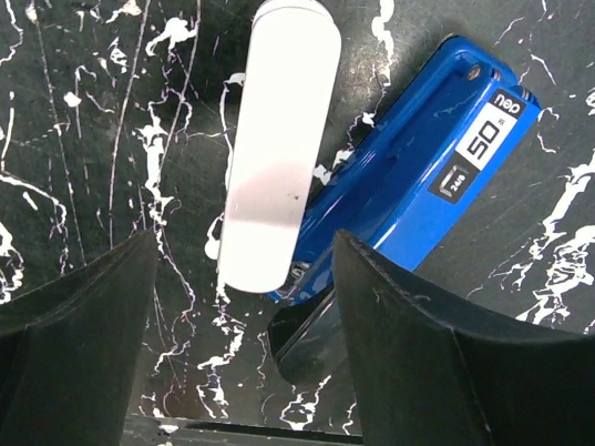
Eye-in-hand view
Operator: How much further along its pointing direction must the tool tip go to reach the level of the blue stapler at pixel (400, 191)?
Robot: about 17 mm
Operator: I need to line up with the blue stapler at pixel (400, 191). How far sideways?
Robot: right by 56 mm
